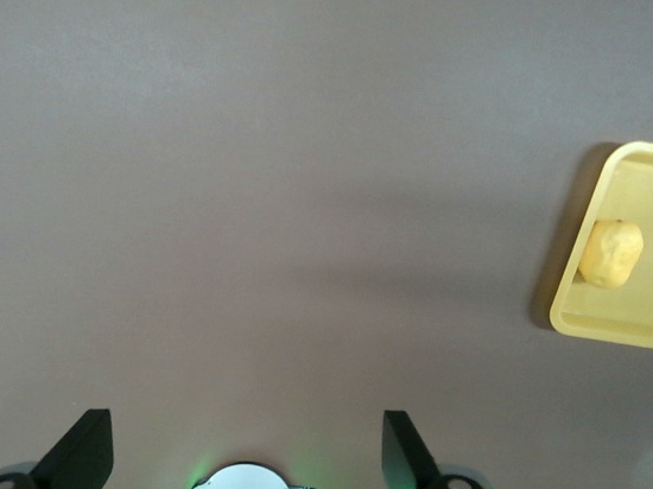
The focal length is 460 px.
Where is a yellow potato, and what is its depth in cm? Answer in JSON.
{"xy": [614, 243], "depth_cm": 58.8}
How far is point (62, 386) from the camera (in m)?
0.710
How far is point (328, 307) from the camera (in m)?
0.652
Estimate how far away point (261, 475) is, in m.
0.717
